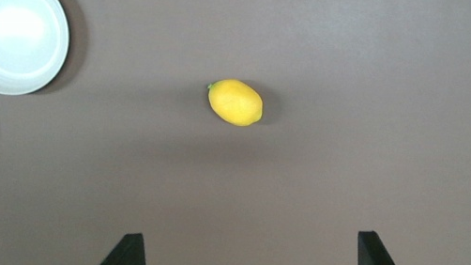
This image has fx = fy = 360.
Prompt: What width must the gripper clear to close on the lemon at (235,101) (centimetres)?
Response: 8.4 centimetres

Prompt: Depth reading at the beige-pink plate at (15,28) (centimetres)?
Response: 57.2 centimetres

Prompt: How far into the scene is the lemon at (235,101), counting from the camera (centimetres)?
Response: 53.7 centimetres

